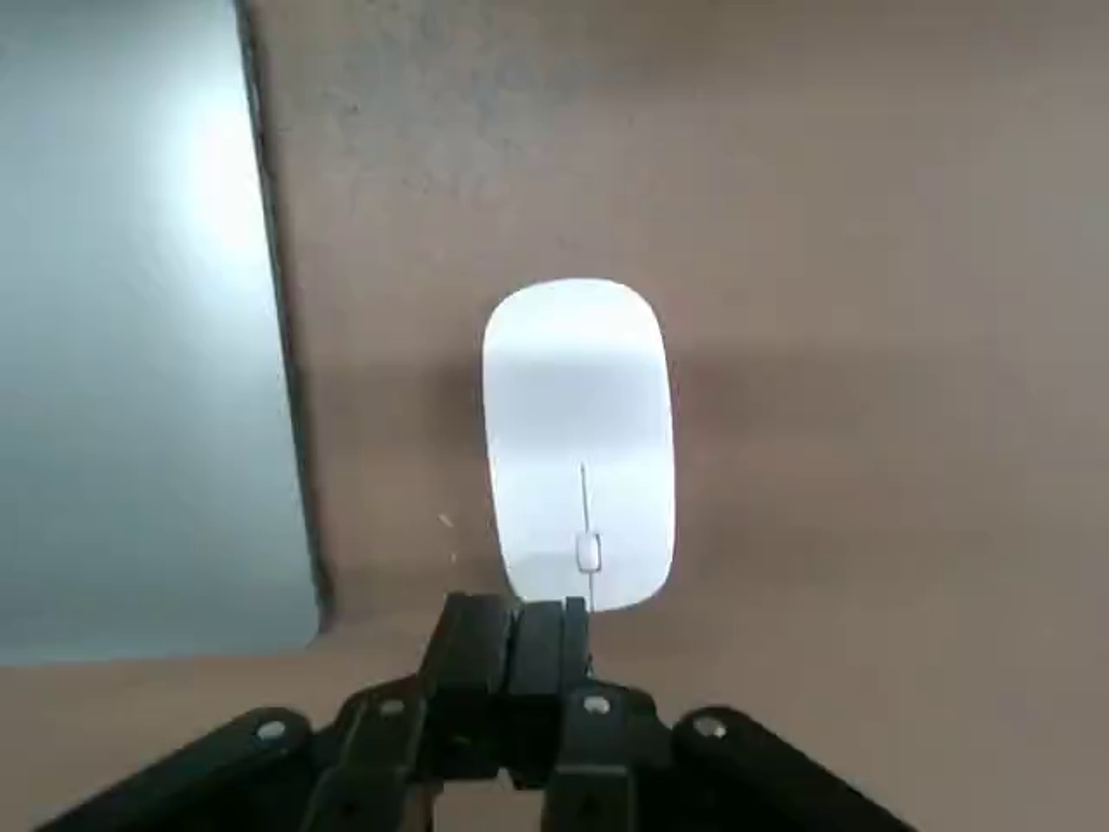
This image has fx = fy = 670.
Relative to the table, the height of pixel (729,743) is 13.8 cm.
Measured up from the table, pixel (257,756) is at 13.9 cm.
